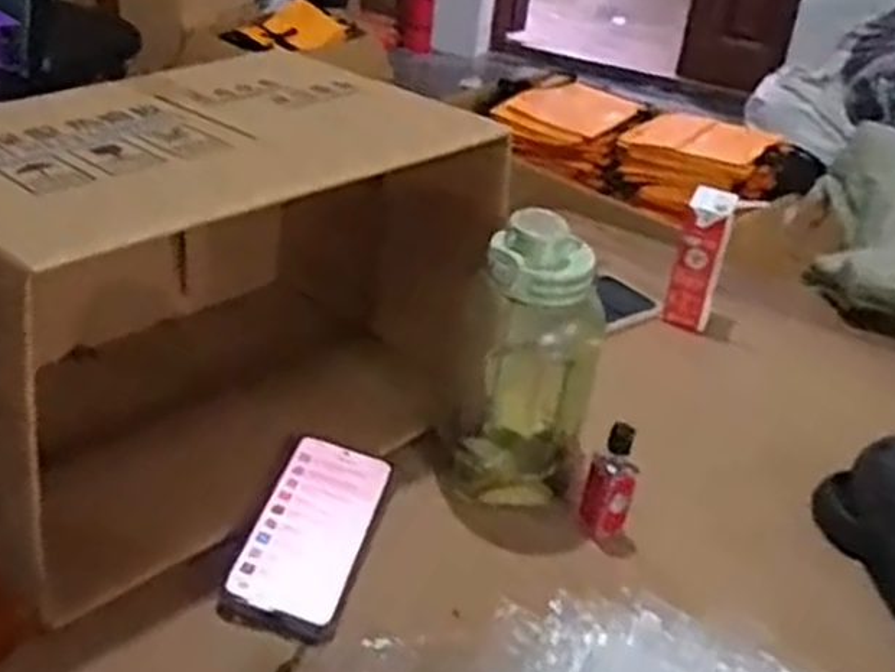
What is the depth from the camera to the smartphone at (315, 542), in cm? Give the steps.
Edge pixels: (343, 446), (268, 630)
Physical size parallel to the image plane ≈ 13.9 cm
Size in pixels = √((343 - 268)² + (630 - 446)²) = 199 px
Focal length ≈ 1070 px
Distance from the camera = focal length × physical size / size in pixels = 1070 × 13.9 / 199 = 74.7 cm
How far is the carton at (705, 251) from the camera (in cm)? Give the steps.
Edge pixels: (718, 188), (679, 329)
Physical size parallel to the image plane ≈ 14.9 cm
Size in pixels = √((718 - 679)² + (329 - 188)²) = 146 px
Distance from the camera = focal length × physical size / size in pixels = 1070 × 14.9 / 146 = 109.2 cm
